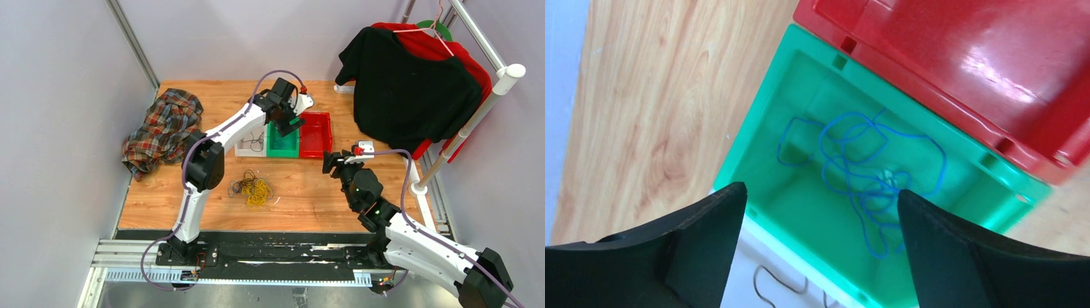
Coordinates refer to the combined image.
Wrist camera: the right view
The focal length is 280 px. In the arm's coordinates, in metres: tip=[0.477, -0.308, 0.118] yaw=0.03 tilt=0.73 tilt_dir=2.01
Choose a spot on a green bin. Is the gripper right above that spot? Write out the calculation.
Green bin: pixel (763, 128)
Where the gripper would land: (859, 157)
Error right in the image ≈ -0.047 m
Error up in the image ≈ 0.029 m
Image right, in the arm's axes = (cos(yaw), sin(yaw)) = (cos(0.03), sin(0.03)) = (1.000, 0.030)
Image up, in the arm's axes = (-sin(yaw), cos(yaw)) = (-0.030, 1.000)
Move = error right · image right + error up · image up = -0.047 · (1.000, 0.030) + 0.029 · (-0.030, 1.000) = (-0.048, 0.028) m
New position = tip + move = (0.477, -0.308) + (-0.048, 0.028) = (0.429, -0.280) m
Distance to move = √((-0.048)² + 0.028²) = 0.056 m
Lined up (within 0.02 m)? 0.056 ≥ 0.02, so no
